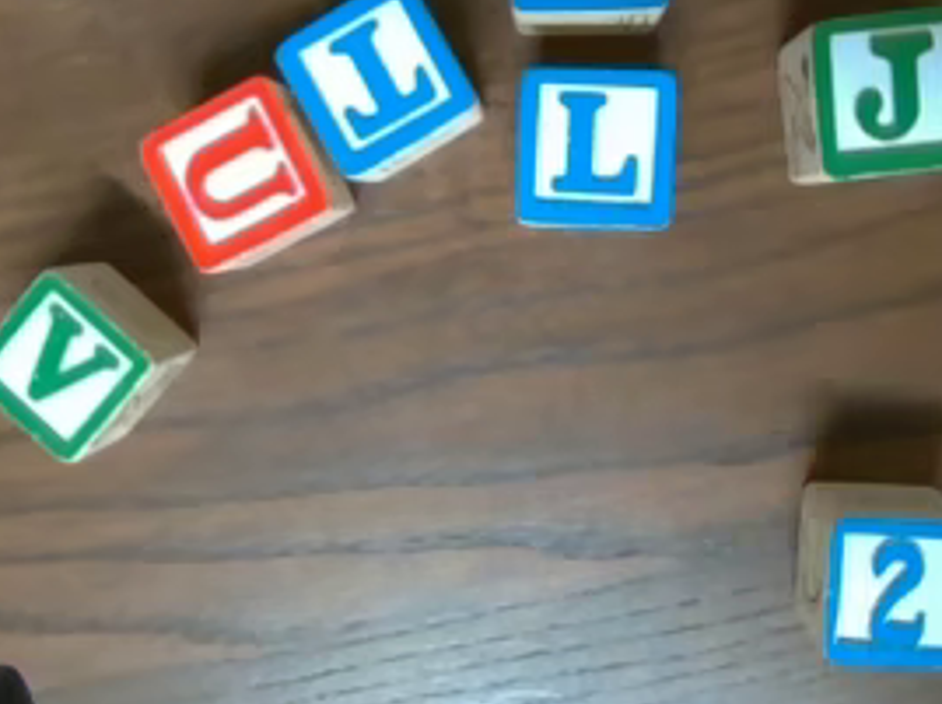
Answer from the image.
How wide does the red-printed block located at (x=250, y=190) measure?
1.2 in
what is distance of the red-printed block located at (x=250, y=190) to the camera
8.8 in
